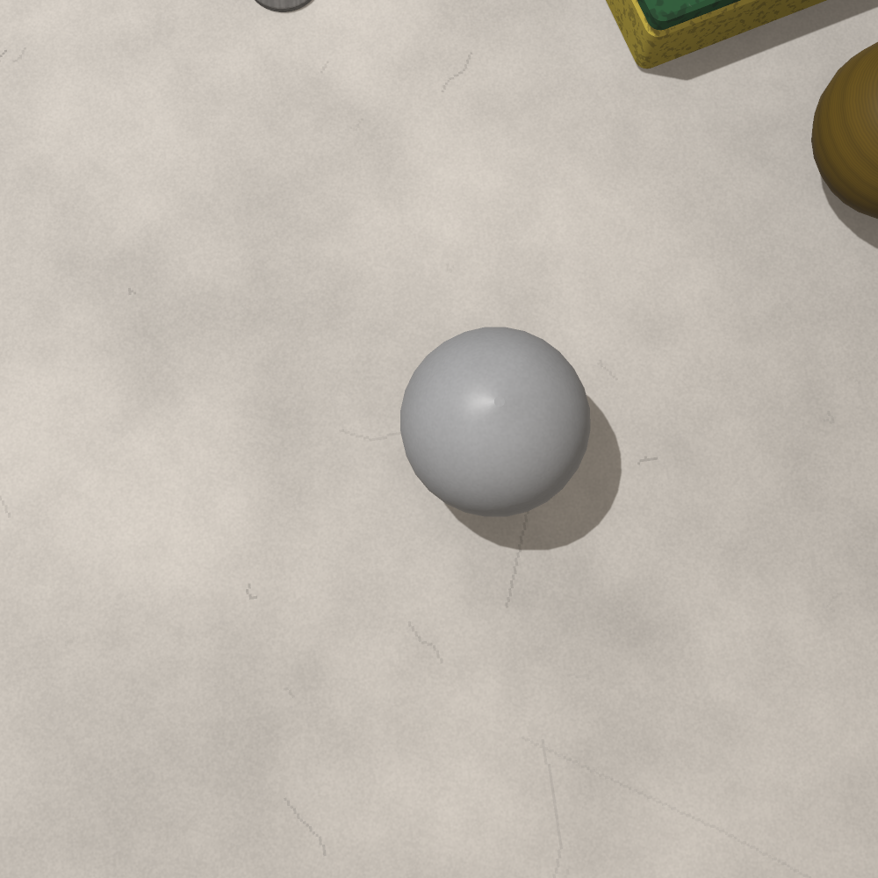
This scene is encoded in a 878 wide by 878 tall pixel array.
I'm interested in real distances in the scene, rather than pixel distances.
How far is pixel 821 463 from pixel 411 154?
128mm

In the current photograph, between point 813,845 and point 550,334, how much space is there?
0.134 m

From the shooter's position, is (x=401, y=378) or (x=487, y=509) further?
(x=401, y=378)

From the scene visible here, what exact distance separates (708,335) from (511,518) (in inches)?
2.64

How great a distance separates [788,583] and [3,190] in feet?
0.717

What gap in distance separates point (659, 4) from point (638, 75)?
1.03 inches

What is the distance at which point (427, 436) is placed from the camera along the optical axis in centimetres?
24.3

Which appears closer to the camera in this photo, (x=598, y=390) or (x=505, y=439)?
(x=505, y=439)

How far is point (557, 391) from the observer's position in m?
0.242

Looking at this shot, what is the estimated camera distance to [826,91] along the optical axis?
0.269 meters

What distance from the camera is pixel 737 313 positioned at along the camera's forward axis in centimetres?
28.4

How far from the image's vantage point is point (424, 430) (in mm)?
243

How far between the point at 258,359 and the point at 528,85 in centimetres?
10.0

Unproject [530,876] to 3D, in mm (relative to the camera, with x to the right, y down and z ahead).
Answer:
(21, 100, 260)

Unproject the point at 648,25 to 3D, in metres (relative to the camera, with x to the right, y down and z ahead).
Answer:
(0.051, -0.101, 0.279)

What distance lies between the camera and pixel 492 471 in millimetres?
239

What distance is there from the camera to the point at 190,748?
26.6 cm

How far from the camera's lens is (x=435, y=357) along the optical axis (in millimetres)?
248

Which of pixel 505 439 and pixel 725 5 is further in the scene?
pixel 725 5

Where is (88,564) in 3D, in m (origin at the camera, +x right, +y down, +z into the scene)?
(-0.084, 0.030, 0.273)

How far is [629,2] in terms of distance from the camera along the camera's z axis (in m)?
0.283
